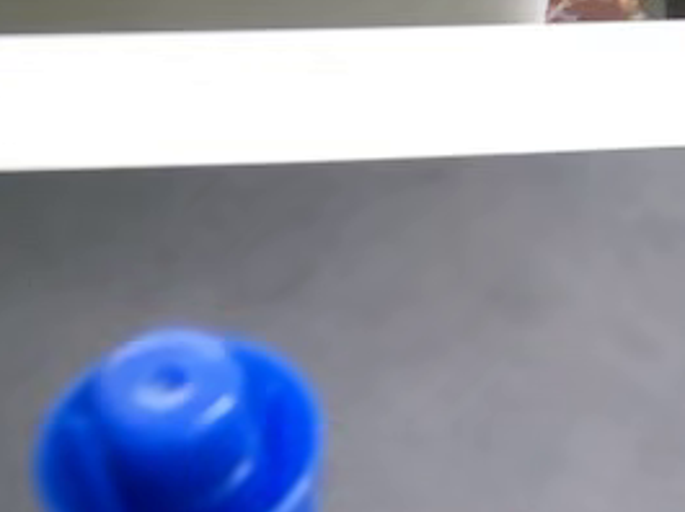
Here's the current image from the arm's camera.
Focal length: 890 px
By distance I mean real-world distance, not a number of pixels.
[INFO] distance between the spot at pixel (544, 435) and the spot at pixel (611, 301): 0.05 metres
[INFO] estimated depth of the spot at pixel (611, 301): 0.23 metres
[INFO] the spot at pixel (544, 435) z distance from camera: 0.20 metres
